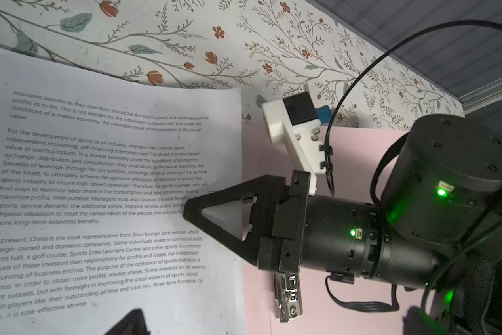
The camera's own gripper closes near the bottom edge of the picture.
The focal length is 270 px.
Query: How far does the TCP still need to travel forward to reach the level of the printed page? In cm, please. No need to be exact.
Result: 9cm
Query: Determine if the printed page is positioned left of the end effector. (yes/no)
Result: yes
